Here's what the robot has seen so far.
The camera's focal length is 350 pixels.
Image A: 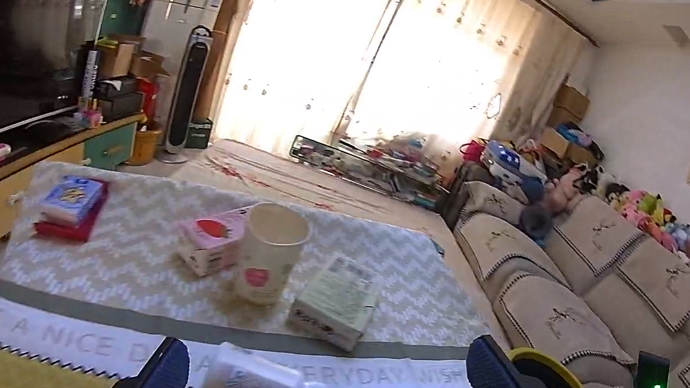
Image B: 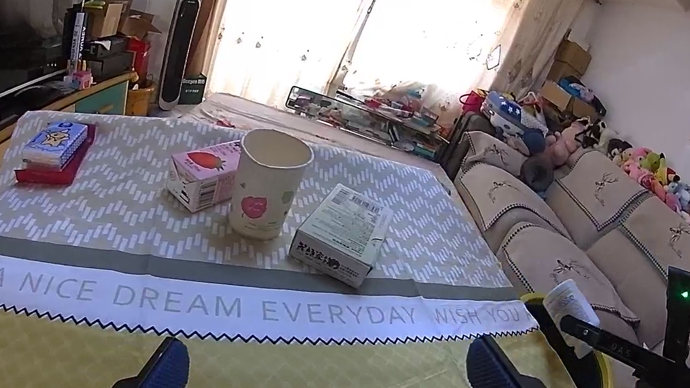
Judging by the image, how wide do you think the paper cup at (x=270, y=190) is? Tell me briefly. It measures about 5.5 centimeters.
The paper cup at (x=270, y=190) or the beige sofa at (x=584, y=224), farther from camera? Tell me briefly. The more distant is the beige sofa.
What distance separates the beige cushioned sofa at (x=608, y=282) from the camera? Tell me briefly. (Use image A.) The camera is 148.8 centimeters from the beige cushioned sofa at (x=608, y=282).
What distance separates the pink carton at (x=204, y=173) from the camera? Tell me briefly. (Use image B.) Approximately 30.9 centimeters.
